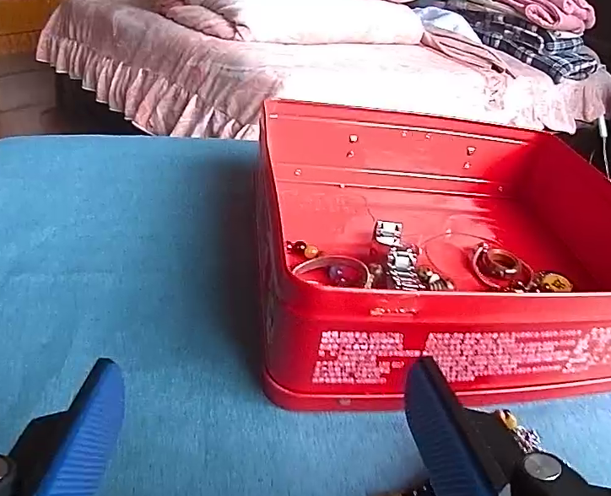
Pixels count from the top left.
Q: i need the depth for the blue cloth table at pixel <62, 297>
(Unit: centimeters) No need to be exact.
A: The camera is 25 cm from the blue cloth table at pixel <62, 297>.
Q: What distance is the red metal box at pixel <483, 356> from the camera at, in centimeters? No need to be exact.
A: About 21 cm from the camera.
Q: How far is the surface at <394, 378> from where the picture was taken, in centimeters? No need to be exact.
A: Looks like 21 cm.
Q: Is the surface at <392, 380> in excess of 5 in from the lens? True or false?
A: True.
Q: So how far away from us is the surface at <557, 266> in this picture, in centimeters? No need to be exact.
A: It's 35 cm away.
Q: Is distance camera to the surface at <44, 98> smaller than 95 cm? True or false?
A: False.
